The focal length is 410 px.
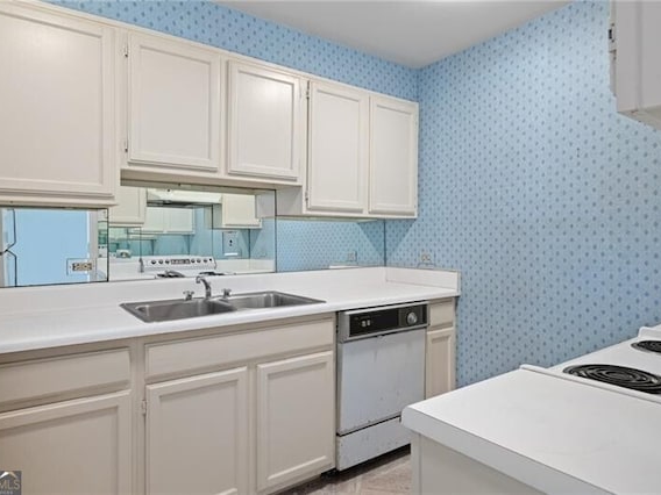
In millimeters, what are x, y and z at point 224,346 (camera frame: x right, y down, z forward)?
(-448, 418, 1701)

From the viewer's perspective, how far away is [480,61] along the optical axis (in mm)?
2579

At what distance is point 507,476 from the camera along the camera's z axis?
2.27 feet

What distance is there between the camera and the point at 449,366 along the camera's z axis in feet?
8.75

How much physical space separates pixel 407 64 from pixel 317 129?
1031 millimetres

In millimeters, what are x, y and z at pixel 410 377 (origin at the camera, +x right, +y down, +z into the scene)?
(458, 748, 2361)

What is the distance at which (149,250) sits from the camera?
2165mm

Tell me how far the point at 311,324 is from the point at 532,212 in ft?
4.57

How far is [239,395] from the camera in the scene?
1.75 meters

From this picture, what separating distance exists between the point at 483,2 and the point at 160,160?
6.06 feet

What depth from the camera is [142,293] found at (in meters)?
2.05

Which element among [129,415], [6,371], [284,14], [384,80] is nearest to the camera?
[6,371]

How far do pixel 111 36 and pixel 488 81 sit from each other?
2077 mm

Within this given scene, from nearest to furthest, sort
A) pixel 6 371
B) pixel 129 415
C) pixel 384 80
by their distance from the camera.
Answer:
pixel 6 371 → pixel 129 415 → pixel 384 80

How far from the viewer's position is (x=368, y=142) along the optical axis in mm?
2653

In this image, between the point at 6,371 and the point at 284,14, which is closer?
the point at 6,371

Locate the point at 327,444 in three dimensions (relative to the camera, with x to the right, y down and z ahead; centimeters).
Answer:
(-2, 99, 204)

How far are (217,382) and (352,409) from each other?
0.77 meters

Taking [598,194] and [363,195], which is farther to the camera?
[363,195]

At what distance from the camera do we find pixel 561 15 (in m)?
2.19

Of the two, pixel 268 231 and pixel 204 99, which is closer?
pixel 204 99

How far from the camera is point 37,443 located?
133 cm

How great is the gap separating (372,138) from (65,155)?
1.74m
